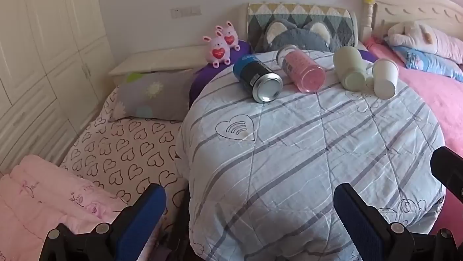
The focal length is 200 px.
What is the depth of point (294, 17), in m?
1.098
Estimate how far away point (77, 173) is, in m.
0.824
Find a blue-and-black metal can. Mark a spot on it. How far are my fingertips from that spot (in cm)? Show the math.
Where the fingertips would meet: pixel (248, 179), depth ≈ 13.1 cm
Blue-and-black metal can: pixel (259, 79), depth ≈ 36.6 cm
Ahead = object depth - fingertip depth = 36.6 - 13.1 = 23.5 cm
Right of the fingertips ≈ 2.0 cm
Down from the fingertips ≈ -12.1 cm
Total distance = √(ahead² + right² + down²) = √(23.5² + 2.0² + (-12.1)²) = 26.5 cm
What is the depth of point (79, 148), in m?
0.967
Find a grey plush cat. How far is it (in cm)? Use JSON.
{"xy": [314, 36], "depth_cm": 101.5}
